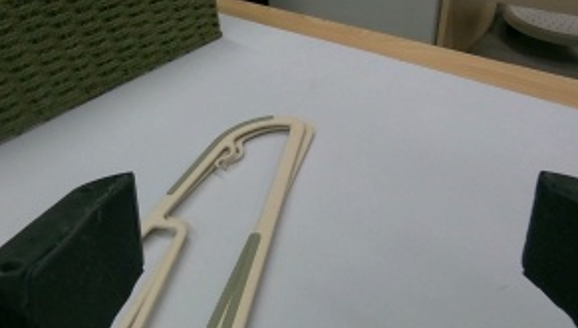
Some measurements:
Relative to the camera, the spot at x=320, y=138 sits at a depth of 37.2 cm.
The vector from the spot at x=112, y=90 to the spot at x=80, y=287 has a length of 43.5 cm.
The distance from the camera to the spot at x=221, y=171 is 34.5 cm.
The distance of the spot at x=64, y=94 from the spot at x=320, y=138 is about 25.9 cm.
